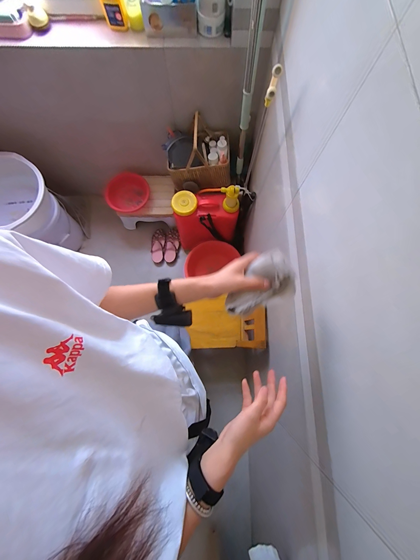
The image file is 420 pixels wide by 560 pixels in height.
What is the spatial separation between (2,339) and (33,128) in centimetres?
150.0

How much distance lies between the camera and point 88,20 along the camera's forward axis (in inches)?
33.31

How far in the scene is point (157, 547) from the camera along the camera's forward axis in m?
0.218

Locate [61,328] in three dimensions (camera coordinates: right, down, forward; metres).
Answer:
(-0.140, 0.046, 0.220)

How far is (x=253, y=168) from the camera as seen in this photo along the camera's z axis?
3.522 ft

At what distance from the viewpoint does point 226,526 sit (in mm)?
1108

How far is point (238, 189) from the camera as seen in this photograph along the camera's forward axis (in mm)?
1039

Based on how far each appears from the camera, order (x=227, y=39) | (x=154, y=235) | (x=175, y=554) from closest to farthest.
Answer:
(x=175, y=554)
(x=227, y=39)
(x=154, y=235)

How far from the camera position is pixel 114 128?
4.005 feet

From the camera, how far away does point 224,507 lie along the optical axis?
1.159 metres

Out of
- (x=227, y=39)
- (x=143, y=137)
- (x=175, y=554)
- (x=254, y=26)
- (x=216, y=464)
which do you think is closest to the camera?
(x=175, y=554)

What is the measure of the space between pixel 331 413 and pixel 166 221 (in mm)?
1351

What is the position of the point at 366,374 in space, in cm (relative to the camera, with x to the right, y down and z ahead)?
(27.9, 16.9, 41.5)

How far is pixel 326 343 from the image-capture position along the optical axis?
483 mm

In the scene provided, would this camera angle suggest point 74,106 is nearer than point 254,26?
No

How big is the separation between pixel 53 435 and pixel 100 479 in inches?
2.77

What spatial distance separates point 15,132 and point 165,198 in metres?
0.804

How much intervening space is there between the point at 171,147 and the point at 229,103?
0.339m

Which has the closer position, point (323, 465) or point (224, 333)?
point (323, 465)

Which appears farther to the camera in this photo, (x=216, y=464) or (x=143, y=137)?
(x=143, y=137)

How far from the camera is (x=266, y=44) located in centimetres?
82.1

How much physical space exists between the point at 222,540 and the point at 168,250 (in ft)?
4.925

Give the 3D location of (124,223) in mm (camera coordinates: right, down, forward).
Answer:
(-553, -367, 1512)
